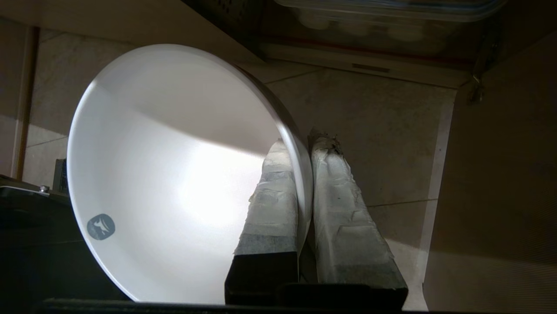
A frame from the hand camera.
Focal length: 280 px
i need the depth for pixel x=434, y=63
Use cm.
The depth is 48.3 cm.

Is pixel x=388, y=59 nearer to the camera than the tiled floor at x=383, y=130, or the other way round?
Pixel x=388, y=59, by the look of it.

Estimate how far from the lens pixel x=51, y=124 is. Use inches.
36.2 in from the camera.

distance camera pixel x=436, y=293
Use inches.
Depth: 19.1 in.

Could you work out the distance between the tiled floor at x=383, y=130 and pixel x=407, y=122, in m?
Approximately 0.051 m.

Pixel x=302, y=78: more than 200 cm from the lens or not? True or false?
False

